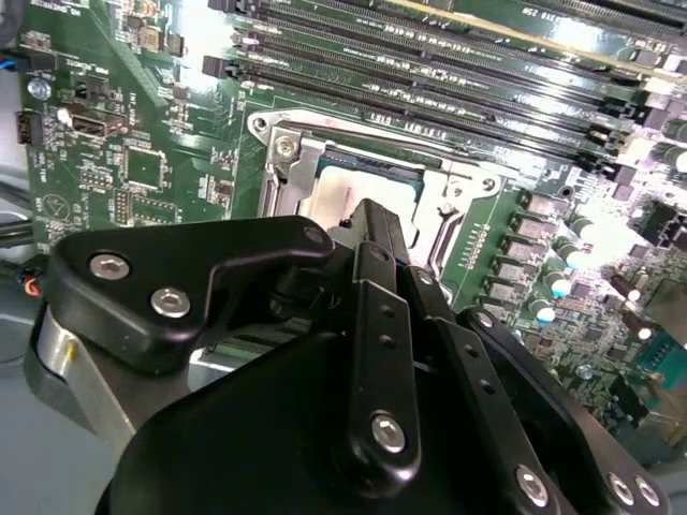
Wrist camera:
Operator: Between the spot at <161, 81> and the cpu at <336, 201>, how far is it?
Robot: 8.2 centimetres
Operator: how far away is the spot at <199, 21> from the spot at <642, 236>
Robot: 19.7 centimetres
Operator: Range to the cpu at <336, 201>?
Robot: 17.3 centimetres
